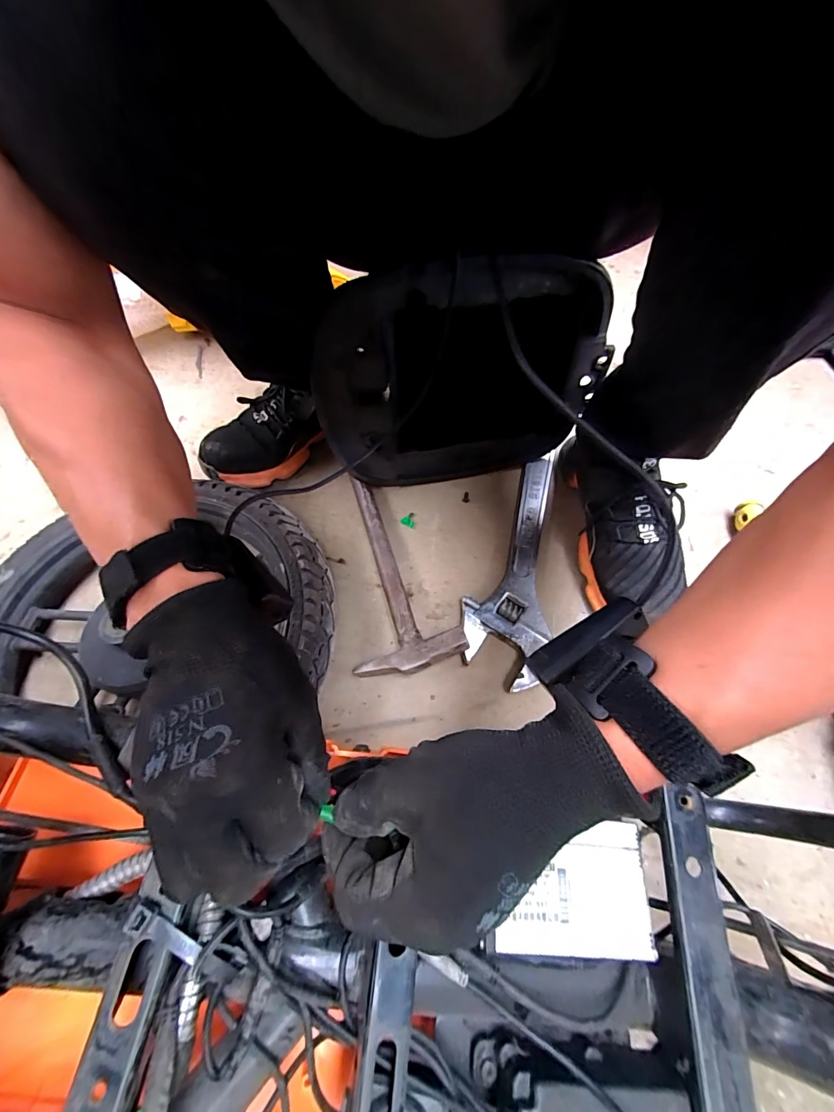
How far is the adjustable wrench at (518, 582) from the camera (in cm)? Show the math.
Opposite edges: (526, 466), (516, 694)
Real size across the line of sight ≈ 27.2 cm
Size in the image = sqrt((526 - 516)^2 + (694 - 466)^2) = 228 px
Focal length ≈ 400 px
Distance from the camera = focal length * real size / size in the image = 400 * 27.2 / 228 = 47.7 cm
